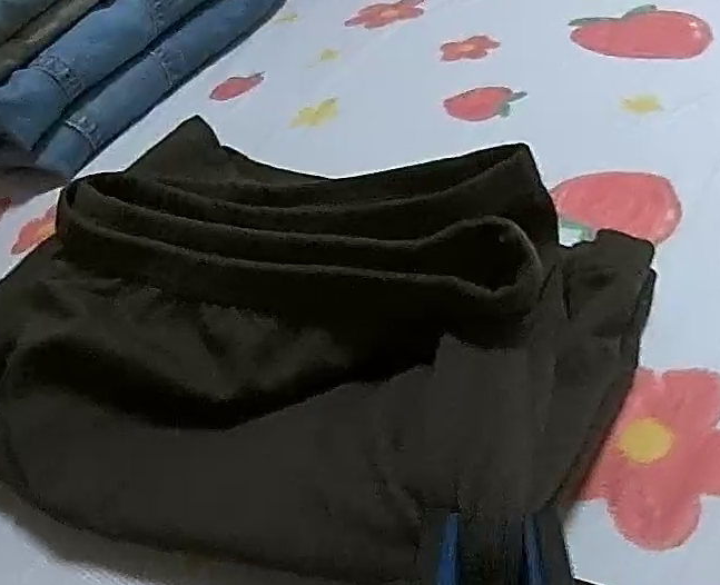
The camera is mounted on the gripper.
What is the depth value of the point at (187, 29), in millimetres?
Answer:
420 millimetres
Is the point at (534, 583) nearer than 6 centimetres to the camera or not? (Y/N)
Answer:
N
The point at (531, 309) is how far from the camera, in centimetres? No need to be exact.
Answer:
17 centimetres
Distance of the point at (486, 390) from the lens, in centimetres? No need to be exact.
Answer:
15 centimetres
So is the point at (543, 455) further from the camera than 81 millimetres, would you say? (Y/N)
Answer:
Y
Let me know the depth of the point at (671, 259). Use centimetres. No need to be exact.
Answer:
20 centimetres
